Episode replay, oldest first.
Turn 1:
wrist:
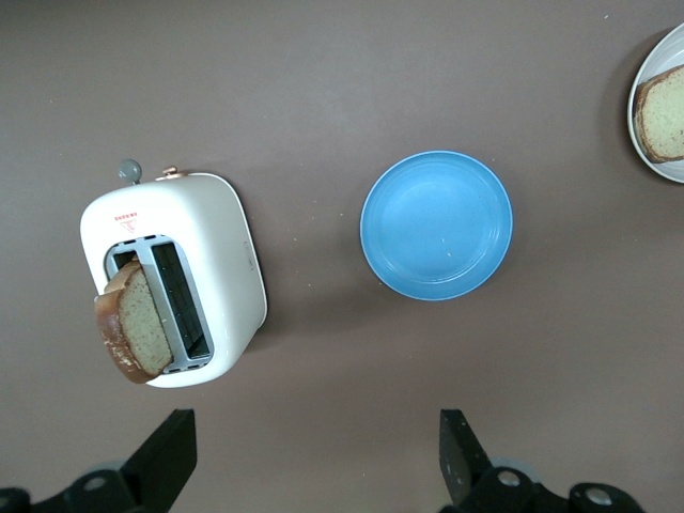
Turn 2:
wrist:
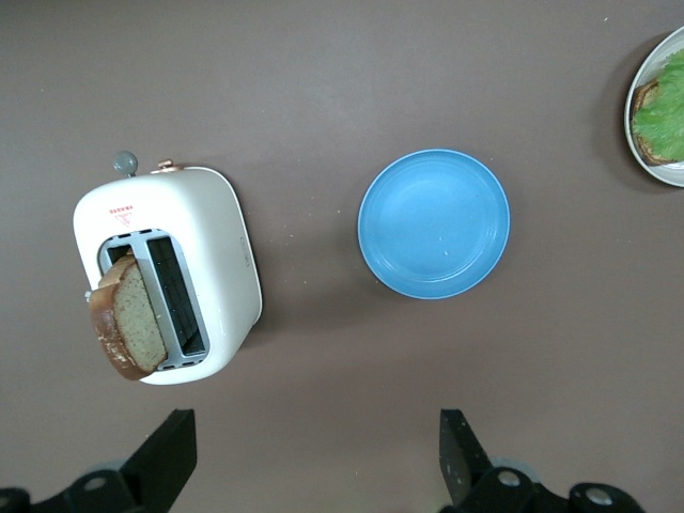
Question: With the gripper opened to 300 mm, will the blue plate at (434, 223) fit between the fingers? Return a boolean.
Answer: true

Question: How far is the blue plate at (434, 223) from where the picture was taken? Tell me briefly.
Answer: Maybe 554 mm.

